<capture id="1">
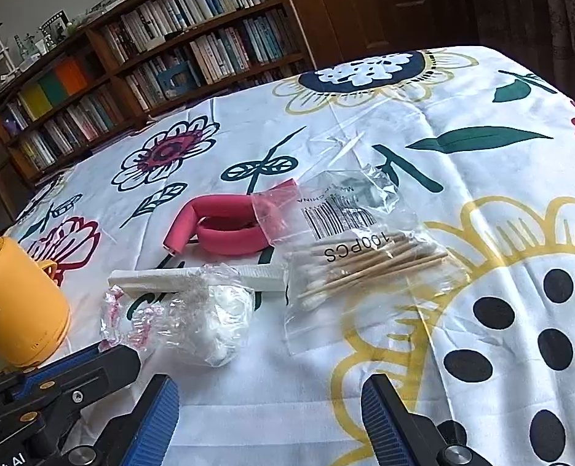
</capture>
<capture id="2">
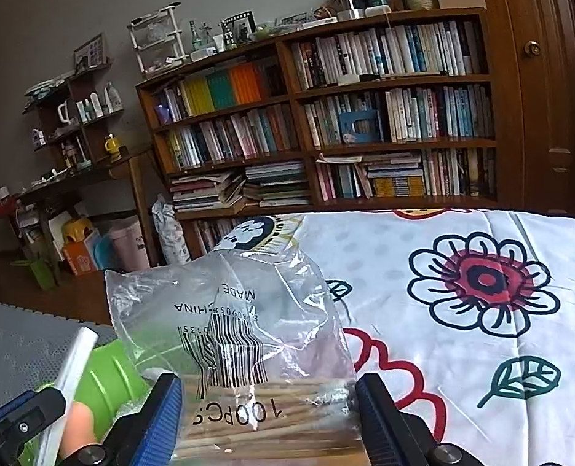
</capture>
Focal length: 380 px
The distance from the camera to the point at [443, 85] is 130 cm.
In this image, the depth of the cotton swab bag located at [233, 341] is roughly 11 cm.
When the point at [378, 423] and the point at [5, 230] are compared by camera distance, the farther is the point at [5, 230].
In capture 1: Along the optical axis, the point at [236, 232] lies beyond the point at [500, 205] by 4 cm.
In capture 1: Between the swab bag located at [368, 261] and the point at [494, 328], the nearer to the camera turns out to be the point at [494, 328].
